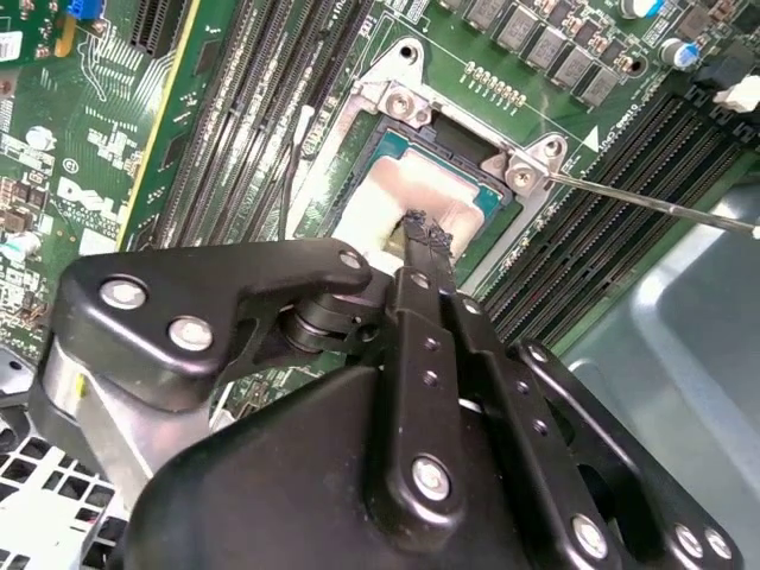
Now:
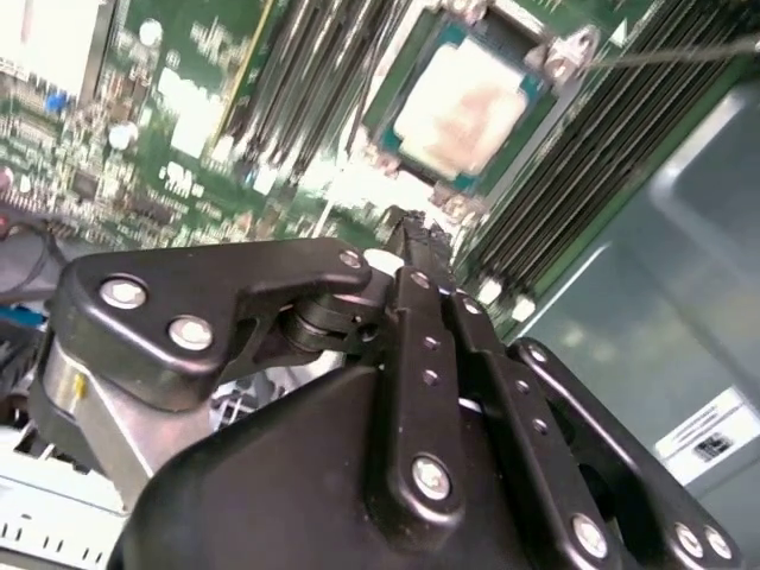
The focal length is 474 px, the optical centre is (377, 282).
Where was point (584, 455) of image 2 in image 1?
on the gripper
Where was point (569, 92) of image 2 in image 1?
[535, 200]
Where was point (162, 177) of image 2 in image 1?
hidden
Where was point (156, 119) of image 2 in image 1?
[59, 226]
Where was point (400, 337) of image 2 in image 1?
on the gripper
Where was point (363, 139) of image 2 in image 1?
hidden
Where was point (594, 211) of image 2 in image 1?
[568, 323]
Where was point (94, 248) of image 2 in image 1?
[11, 348]
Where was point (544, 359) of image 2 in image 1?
on the gripper
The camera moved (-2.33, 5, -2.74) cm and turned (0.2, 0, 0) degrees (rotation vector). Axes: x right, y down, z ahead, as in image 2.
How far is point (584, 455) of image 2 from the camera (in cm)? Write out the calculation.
Same point in image 1: it moves with the camera, so can't triangulate
Depth ≈ 10.3 cm
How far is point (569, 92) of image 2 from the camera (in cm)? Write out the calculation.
Same point in image 1: (535, 200)
Lens distortion: small
Without the rotation = (535, 200) rotated by (-0.2, 0, 0) degrees = (535, 202)
Shift in y = 202 − 92 = 110 px
Pixels from centre = 202 − 282 = -80 px
Depth = (focal length × move down − pixels from centre × move ahead) / shift = (474 × 5 − (-80) × (-2.74)) / 110 = (2370 − 219.2) / 110 = 2150.8 / 110 = 19.6 cm
